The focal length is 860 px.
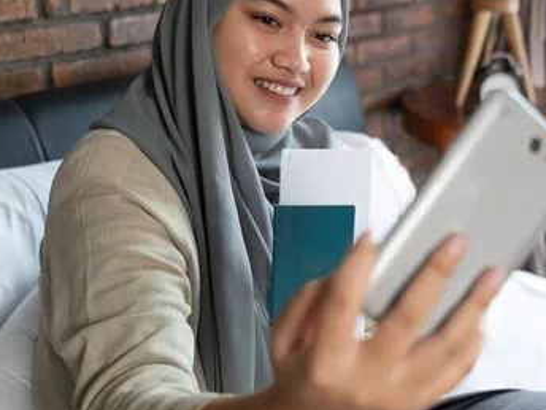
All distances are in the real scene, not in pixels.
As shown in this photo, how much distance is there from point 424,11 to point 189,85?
1673 mm

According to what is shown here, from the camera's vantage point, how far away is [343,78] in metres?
2.05

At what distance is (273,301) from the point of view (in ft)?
3.51

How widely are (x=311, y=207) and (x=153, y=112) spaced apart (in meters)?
0.24

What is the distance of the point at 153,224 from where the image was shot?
0.85m

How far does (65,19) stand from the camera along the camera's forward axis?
5.46 feet

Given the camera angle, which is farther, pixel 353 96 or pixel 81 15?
pixel 353 96

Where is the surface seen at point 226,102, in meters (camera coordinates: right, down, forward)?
(-0.06, -0.13, 1.09)

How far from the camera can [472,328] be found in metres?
0.50

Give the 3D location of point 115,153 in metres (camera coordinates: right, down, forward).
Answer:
(-0.17, -0.05, 0.93)

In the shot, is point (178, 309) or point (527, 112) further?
point (178, 309)

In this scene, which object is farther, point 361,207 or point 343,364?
point 361,207

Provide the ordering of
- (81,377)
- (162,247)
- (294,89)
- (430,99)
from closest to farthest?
(81,377)
(162,247)
(294,89)
(430,99)

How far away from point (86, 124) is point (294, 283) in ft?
2.09

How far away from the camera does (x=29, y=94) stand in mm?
1535

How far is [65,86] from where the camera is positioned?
1622 millimetres

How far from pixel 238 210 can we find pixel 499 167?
0.54 m

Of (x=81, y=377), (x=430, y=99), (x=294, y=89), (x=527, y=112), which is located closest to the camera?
(x=527, y=112)

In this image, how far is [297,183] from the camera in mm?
1162

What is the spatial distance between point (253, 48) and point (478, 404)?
566mm

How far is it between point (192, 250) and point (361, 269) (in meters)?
0.46

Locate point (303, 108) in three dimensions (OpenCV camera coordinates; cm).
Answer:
(4, -13, 118)

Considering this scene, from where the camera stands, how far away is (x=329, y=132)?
1.44 metres
